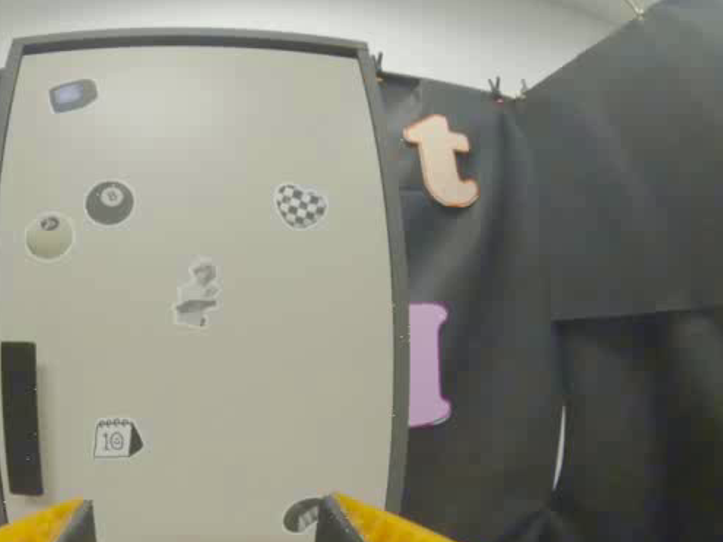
<question>At what distance from the camera does point column 249, row 493 appear?
[a] 62.7 inches
[b] 14.7 inches
[c] 30.3 inches</question>
<answer>b</answer>
<question>At what distance from the camera does point column 278, row 531 appear?
[a] 9.7 inches
[b] 22.6 inches
[c] 14.8 inches
[d] 34.4 inches</question>
<answer>c</answer>
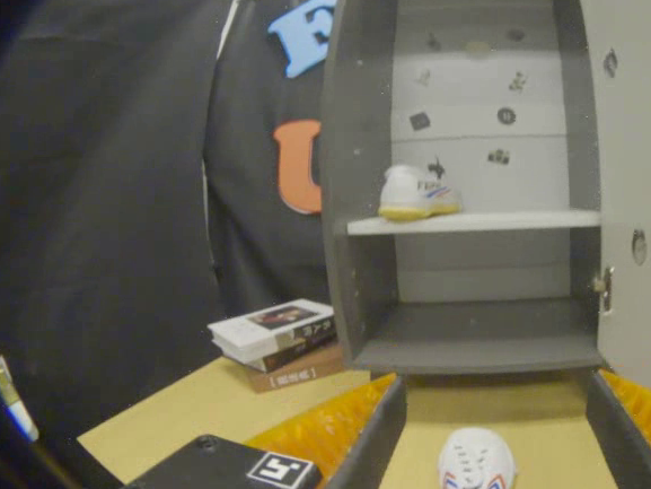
<question>At what distance from the camera does point column 380, row 299 appear?
[a] 15.3 inches
[b] 45.4 inches
[c] 8.9 inches
[d] 26.4 inches</question>
<answer>d</answer>
<question>At what distance from the camera does point column 254, row 418 appear?
[a] 23.3 inches
[b] 33.8 inches
[c] 16.1 inches
[d] 48.9 inches</question>
<answer>a</answer>
